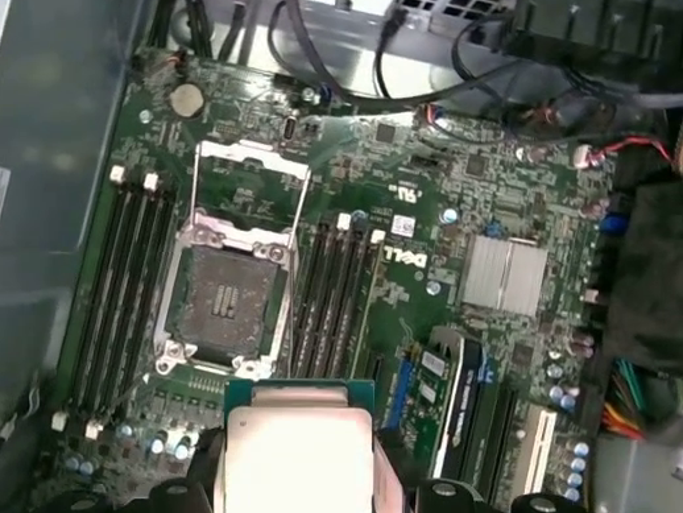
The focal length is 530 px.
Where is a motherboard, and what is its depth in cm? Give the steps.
Position in the image: (281, 234)
Edge pixels: (80, 273), (580, 367)
Span in the image = √((580 − 80)² + (367 − 273)²) = 509 px
Physical span ≈ 30.8 cm
Depth = focal length × physical span ÷ span in the image = 530 × 30.8 ÷ 509 = 32.1 cm
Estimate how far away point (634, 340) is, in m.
0.266
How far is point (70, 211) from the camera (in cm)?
29.0
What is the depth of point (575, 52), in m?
0.255
